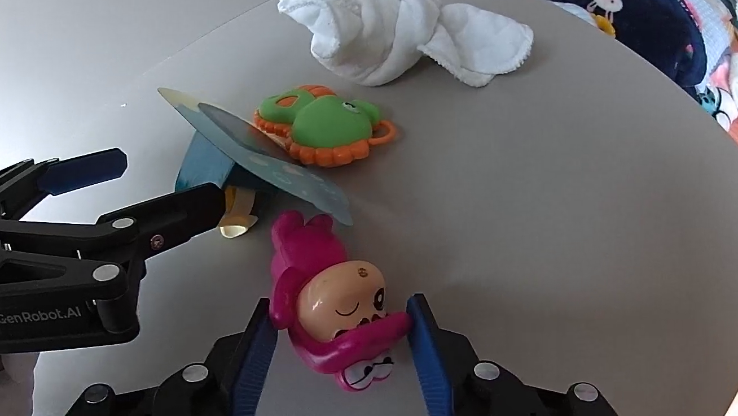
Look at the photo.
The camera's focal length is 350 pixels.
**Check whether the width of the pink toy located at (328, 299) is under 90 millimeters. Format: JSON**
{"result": true}

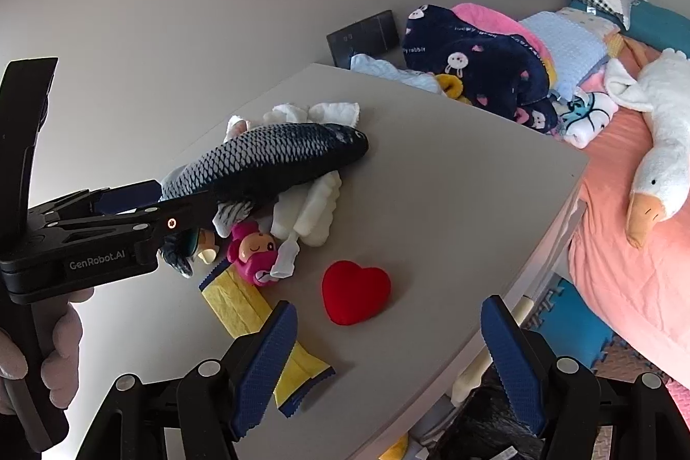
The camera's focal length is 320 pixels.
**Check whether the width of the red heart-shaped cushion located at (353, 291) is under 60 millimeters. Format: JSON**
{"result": true}

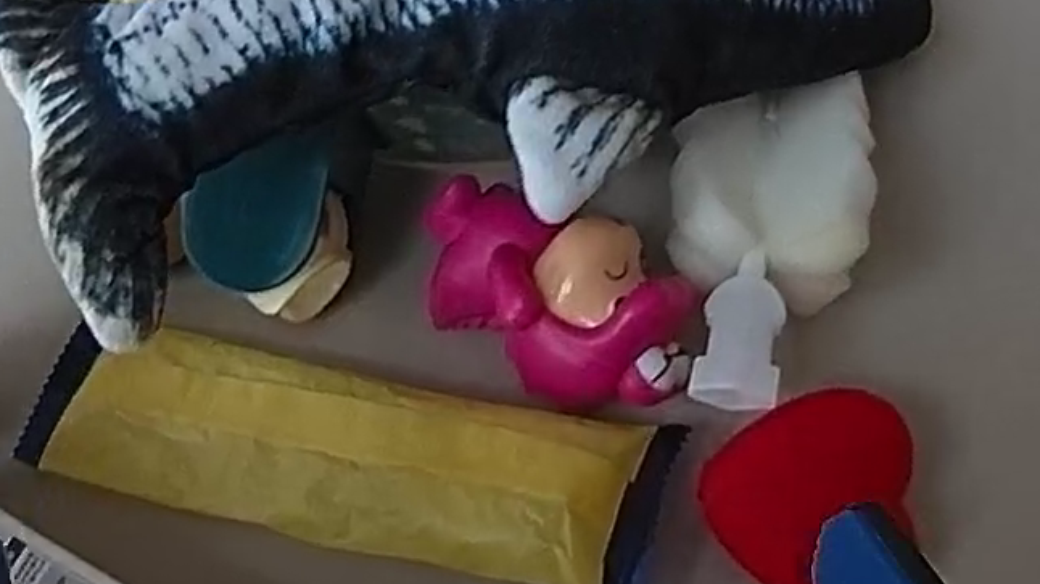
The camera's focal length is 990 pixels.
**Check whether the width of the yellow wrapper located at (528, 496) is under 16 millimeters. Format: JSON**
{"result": false}

